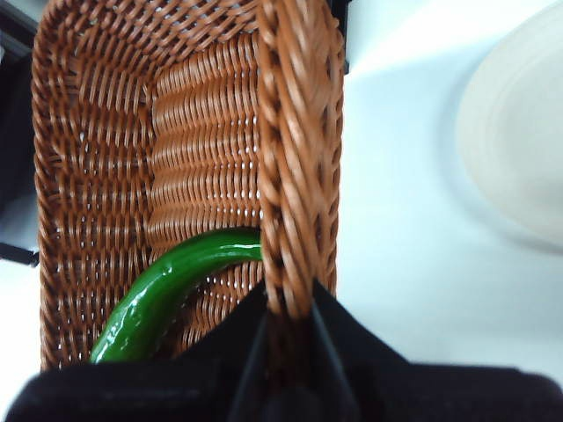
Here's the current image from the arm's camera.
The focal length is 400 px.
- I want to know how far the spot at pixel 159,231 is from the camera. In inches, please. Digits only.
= 9.4
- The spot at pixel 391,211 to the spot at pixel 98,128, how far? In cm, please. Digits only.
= 23.5
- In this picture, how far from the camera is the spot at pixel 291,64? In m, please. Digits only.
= 0.106
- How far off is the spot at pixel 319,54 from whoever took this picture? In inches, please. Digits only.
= 4.5
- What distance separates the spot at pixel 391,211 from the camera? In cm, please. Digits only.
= 34.4
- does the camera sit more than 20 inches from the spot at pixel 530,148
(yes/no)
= no
